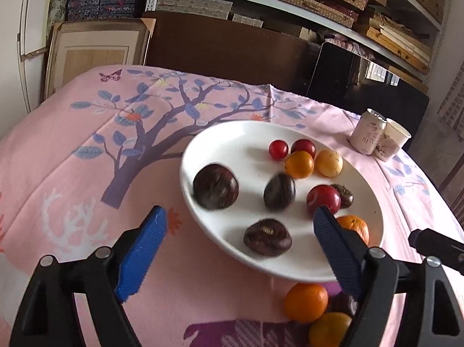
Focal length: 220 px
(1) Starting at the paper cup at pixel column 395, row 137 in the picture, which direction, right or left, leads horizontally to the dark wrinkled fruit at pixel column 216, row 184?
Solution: Left.
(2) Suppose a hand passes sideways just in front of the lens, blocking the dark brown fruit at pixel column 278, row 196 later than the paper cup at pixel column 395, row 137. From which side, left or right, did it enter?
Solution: Right.
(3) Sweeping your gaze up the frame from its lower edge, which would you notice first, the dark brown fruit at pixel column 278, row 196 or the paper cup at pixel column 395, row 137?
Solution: The dark brown fruit.
